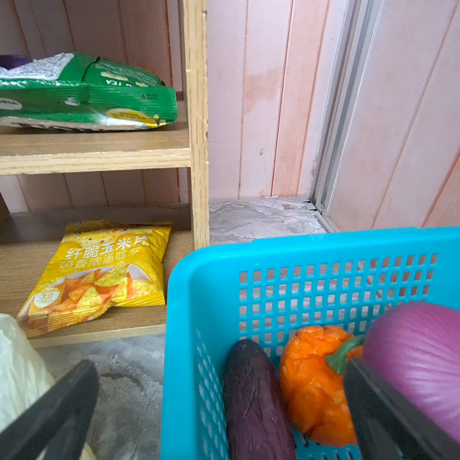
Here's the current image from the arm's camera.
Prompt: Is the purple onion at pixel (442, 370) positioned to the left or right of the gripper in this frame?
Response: I'd say right.

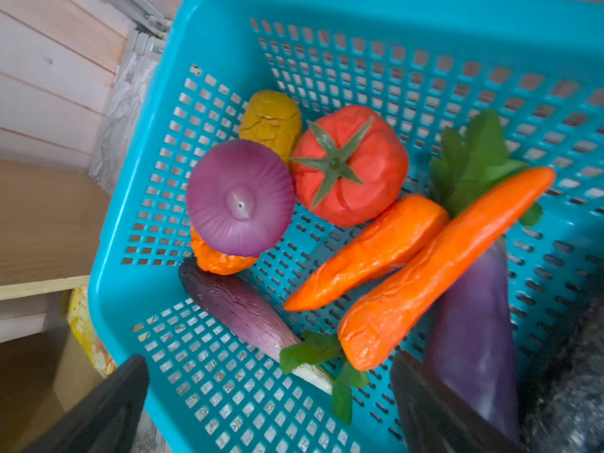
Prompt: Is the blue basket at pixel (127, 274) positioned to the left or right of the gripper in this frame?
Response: I'd say left.

